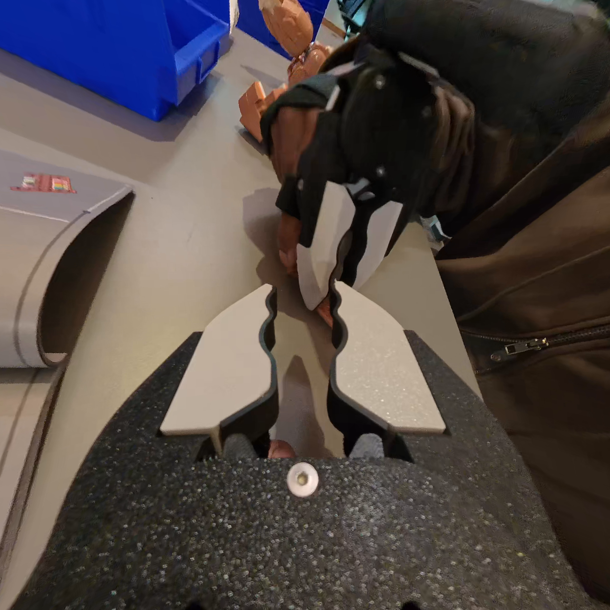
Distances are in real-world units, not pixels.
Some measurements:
Distance of the spot at pixel x=587, y=559 relative to the spot at pixel x=287, y=317? A rough figure will do. -> 0.26 m
Okay, the spot at pixel x=263, y=456 versus the grey table located at x=185, y=231: which one's closer to the camera? -> the spot at pixel x=263, y=456
Who's farther from the camera here, the spot at pixel x=287, y=317 or the spot at pixel x=428, y=423? -> the spot at pixel x=287, y=317
